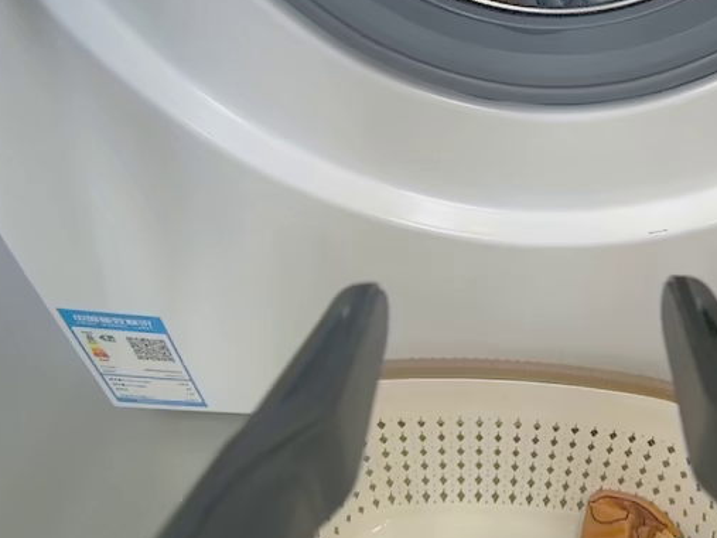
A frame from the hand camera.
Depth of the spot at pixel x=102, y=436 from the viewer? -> Approximately 587 mm
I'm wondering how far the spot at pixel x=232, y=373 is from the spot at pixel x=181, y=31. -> Approximately 253 mm
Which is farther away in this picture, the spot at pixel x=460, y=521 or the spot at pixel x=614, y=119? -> The spot at pixel x=460, y=521
